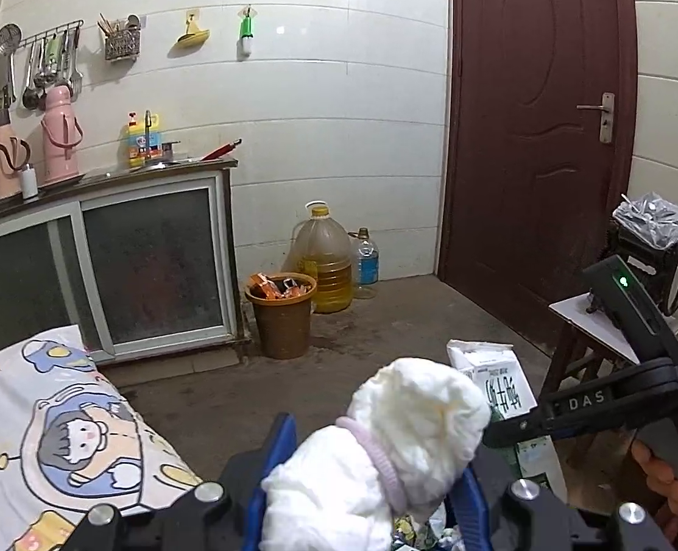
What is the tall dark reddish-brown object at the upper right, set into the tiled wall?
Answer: A door
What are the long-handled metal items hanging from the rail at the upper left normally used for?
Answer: Cooking and serving food
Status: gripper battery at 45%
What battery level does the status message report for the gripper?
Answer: The gripper battery is at 45%.
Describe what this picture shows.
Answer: A gripper holds a bundled white item with a pale purple band around it, in a tiled kitchen with a counter, hanging utensils, a brown bin and a closed door.
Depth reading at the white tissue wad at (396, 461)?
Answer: It's roughly 0.09 m from the lens.
